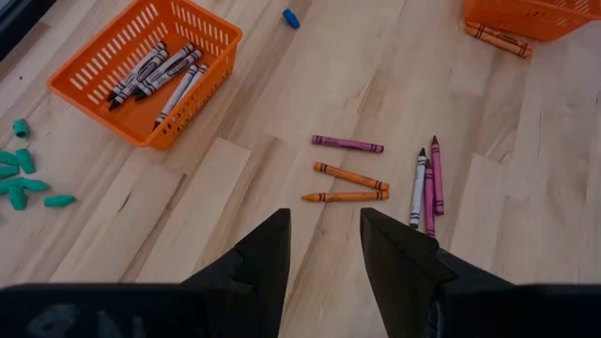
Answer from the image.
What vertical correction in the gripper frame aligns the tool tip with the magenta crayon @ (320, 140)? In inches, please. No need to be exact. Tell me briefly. It's 1 in down in the gripper's frame.
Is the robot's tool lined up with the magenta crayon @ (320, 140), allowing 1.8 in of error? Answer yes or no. Yes
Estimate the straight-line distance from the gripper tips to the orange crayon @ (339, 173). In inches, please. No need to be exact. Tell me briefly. It measures 8 in.
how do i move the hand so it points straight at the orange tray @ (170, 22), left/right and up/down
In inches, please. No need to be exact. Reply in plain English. 6 in to the left and 4 in up in the gripper's own frame.
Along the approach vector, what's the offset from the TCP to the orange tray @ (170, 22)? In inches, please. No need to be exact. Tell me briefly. The orange tray @ (170, 22) is 11 in ahead.
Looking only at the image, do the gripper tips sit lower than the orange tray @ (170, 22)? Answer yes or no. Yes.
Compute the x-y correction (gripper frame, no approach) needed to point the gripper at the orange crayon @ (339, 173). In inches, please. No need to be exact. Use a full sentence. Move the gripper 1 in to the right and 2 in down.
